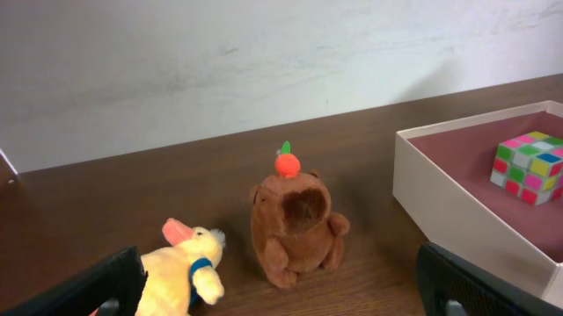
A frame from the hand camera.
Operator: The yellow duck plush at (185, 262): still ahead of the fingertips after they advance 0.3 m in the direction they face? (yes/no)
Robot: No
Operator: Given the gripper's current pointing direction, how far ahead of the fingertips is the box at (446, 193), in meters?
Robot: Something like 0.150 m.
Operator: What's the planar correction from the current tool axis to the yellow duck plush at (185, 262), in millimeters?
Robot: Go 90 mm left and 132 mm down.
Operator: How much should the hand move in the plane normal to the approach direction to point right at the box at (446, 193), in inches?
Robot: Move the gripper 6.0 in right and 2.8 in down.
